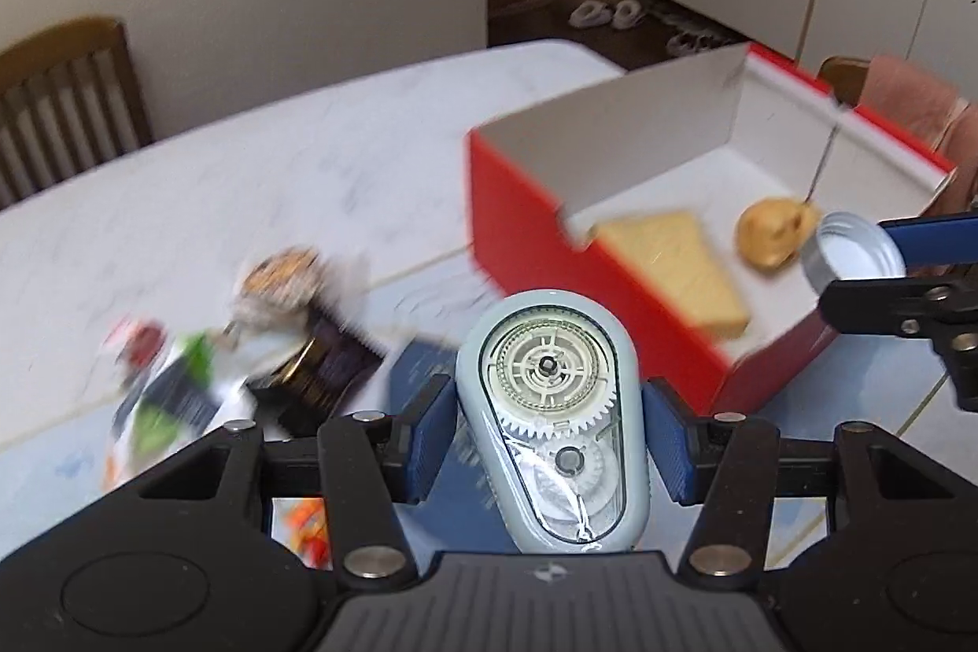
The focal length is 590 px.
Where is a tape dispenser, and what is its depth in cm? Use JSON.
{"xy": [550, 416], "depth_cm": 14.3}
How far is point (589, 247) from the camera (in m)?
0.281
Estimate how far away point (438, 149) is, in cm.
51.2
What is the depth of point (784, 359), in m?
0.281
